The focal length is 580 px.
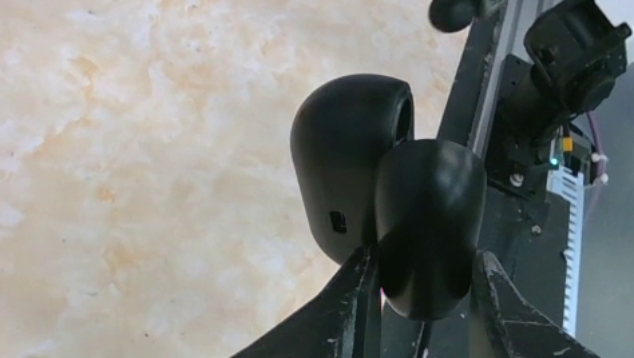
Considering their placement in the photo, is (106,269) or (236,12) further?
(236,12)

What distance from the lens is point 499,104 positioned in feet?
1.91

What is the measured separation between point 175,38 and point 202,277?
218mm

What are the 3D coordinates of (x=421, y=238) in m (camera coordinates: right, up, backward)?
(0.021, -0.012, -0.115)

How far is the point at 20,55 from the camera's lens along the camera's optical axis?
1.516 ft

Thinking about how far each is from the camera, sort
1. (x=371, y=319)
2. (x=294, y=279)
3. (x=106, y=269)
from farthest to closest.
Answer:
1. (x=294, y=279)
2. (x=106, y=269)
3. (x=371, y=319)

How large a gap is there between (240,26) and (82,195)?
0.713 ft

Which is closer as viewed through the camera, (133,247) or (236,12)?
(133,247)

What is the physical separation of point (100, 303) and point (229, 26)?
10.83 inches

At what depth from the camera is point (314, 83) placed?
53.7cm

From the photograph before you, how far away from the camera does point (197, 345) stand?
380 millimetres

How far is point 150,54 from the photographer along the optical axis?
1.634 ft

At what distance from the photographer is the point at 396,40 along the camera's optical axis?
23.86 inches

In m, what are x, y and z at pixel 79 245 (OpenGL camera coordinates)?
(-0.147, -0.042, -0.395)

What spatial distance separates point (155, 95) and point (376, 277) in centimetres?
38.5

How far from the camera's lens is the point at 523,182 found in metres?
0.53

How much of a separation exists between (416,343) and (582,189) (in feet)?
0.88

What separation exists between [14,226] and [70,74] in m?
0.13

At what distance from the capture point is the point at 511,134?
56.0cm

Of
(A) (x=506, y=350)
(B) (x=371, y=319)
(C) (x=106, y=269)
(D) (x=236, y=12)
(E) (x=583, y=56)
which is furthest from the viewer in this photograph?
(D) (x=236, y=12)

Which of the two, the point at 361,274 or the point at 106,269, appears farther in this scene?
the point at 106,269

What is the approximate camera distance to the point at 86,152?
17.07 inches

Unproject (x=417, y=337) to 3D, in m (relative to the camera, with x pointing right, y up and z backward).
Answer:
(0.076, -0.119, -0.425)
